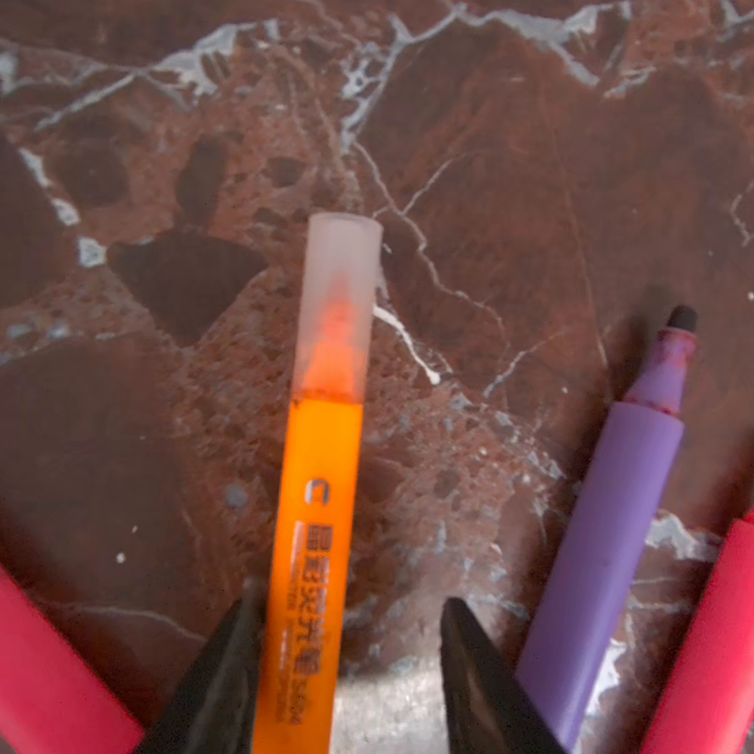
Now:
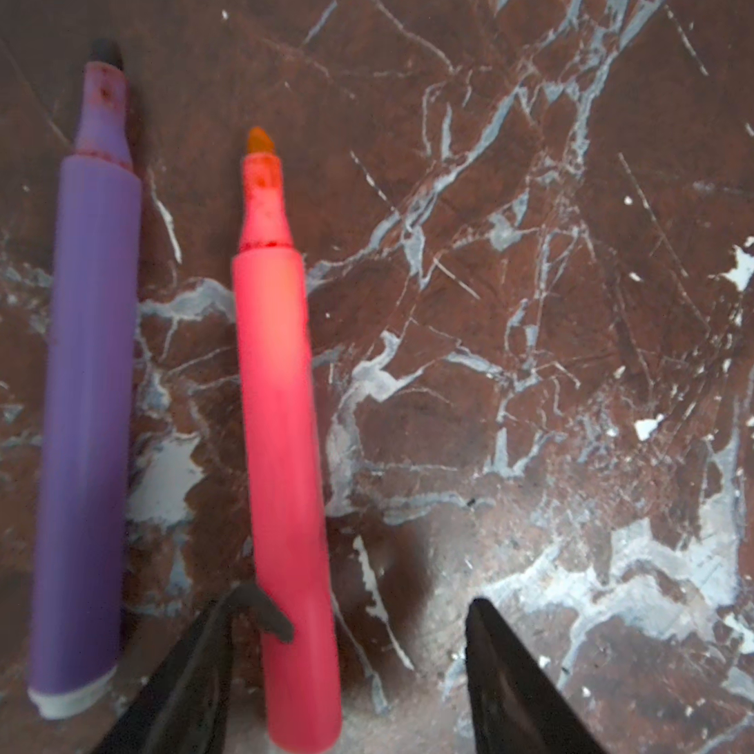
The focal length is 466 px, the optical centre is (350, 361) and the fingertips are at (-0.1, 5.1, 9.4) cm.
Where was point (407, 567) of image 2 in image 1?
out of view
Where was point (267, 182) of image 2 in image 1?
out of view
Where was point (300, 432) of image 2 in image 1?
[750, 701]
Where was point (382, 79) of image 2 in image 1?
out of view
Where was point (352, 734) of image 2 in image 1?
out of view
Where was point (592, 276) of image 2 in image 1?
out of view
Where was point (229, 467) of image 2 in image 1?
[639, 683]
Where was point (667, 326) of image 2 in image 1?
out of view
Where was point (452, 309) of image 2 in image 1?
out of view
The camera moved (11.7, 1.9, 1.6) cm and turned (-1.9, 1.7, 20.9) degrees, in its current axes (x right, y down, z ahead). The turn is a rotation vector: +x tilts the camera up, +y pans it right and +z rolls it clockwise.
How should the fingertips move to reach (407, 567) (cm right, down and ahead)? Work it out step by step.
Match in image 1: out of view, so can't triangulate
Estimated depth ≈ 10.9 cm
Right of the camera ≈ 1.3 cm
Down from the camera ≈ 4.5 cm
Offset = (right, down, depth) − fingertips = (1.3, 4.5, 10.9) − (-0.1, 5.1, 9.4) = (1.4, -0.6, 1.5) cm
Would the fingertips close on that exact spot? no
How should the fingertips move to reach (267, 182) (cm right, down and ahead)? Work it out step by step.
Match in image 1: out of view, so can't triangulate
Estimated depth ≈ 9.7 cm
Right of the camera ≈ -1.7 cm
Down from the camera ≈ -3.5 cm
Offset = (right, down, depth) − fingertips = (-1.7, -3.5, 9.7) − (-0.1, 5.1, 9.4) = (-1.6, -8.6, 0.3) cm
Would the fingertips close on that exact spot? no
